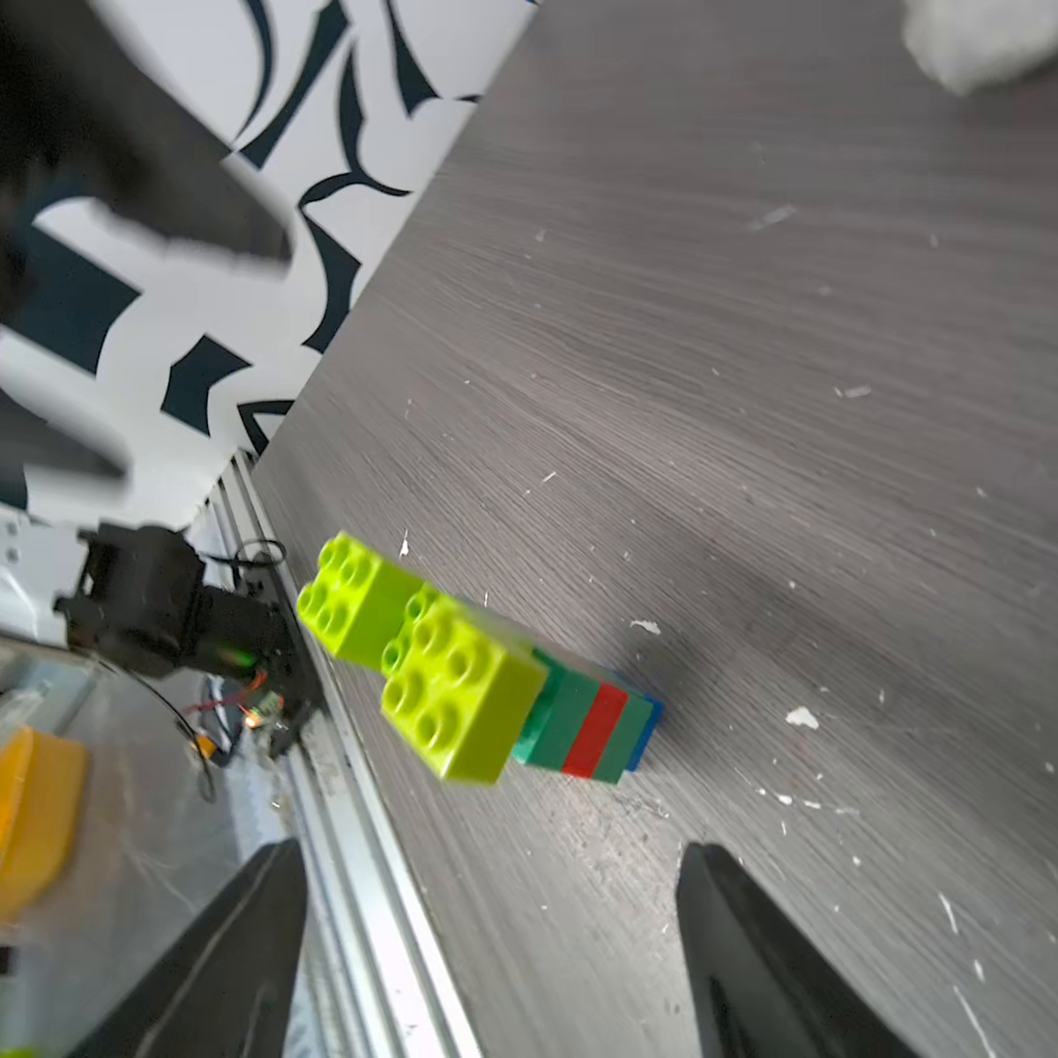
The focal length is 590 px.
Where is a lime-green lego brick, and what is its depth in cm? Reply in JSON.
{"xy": [353, 600], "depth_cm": 19.4}
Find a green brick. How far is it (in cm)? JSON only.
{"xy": [570, 689], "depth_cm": 18.8}
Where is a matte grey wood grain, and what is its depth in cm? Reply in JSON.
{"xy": [1040, 556], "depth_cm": 19.4}
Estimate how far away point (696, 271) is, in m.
0.34
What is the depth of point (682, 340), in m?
0.33
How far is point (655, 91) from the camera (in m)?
0.43
